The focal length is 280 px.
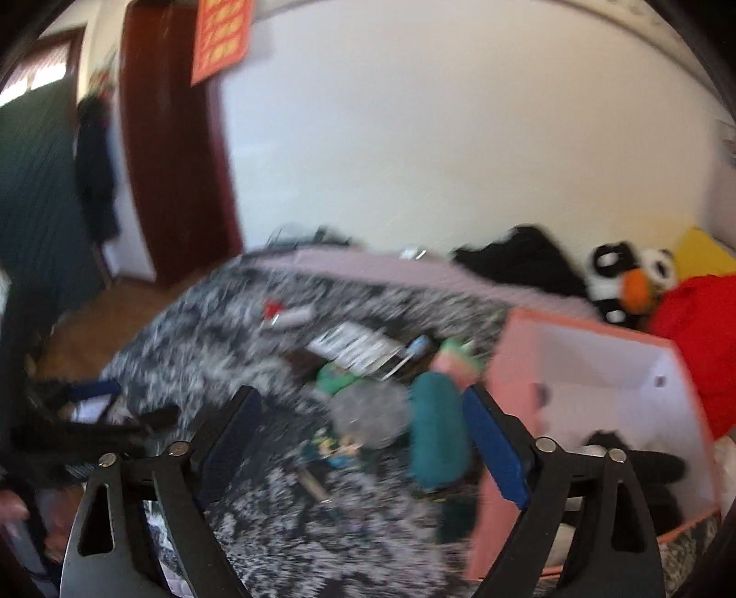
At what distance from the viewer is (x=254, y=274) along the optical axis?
2.241 ft

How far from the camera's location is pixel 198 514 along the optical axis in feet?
0.146

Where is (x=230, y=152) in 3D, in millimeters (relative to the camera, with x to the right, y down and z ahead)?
(-478, -579, 833)

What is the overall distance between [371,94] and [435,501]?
2.836 feet

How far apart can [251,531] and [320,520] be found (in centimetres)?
8.1

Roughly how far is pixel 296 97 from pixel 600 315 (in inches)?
40.46

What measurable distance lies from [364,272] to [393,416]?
407 mm

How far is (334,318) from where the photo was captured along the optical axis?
530mm

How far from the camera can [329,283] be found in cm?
63.4

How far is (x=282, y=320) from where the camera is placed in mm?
518

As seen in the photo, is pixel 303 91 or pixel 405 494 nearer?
pixel 405 494

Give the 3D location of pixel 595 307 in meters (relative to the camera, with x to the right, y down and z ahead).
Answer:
(0.593, -0.010, 0.532)

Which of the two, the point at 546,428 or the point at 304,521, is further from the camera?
the point at 546,428

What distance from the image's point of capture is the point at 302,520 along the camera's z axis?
0.803 feet

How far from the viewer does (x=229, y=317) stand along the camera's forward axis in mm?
541

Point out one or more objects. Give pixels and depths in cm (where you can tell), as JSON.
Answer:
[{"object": "white printed packet", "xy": [354, 350], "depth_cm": 44.3}, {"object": "pink box", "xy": [506, 368], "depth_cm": 31.7}, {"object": "teal case", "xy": [435, 428], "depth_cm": 30.6}, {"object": "panda plush", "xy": [635, 276]}, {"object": "red backpack", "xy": [704, 331]}]

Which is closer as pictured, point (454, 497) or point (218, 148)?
point (454, 497)

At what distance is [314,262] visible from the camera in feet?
2.380
